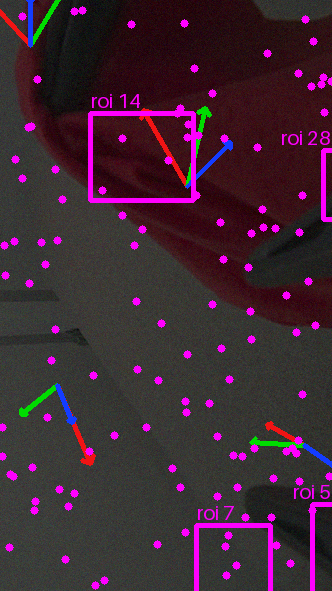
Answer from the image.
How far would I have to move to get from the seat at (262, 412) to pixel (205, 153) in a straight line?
~321 mm
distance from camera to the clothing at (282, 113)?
~141 mm
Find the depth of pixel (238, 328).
~446 mm
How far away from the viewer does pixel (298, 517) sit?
~83 mm
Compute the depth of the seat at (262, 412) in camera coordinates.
~428 mm
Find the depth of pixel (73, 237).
~866 mm
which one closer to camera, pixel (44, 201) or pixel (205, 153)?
Pixel (205, 153)
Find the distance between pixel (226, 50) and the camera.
~167 mm
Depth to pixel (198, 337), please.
~507 mm
